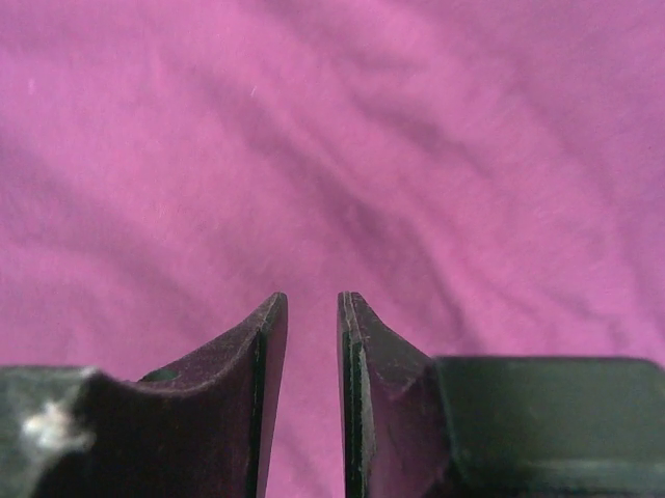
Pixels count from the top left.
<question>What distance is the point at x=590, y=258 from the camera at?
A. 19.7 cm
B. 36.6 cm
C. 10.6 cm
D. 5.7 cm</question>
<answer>A.</answer>
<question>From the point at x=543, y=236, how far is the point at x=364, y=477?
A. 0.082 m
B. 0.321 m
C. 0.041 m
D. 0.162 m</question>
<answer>D.</answer>
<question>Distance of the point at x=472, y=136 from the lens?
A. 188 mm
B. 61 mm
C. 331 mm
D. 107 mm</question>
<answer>A.</answer>
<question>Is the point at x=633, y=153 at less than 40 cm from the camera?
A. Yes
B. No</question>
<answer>A.</answer>
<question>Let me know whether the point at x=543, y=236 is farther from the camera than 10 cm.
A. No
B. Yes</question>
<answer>B.</answer>
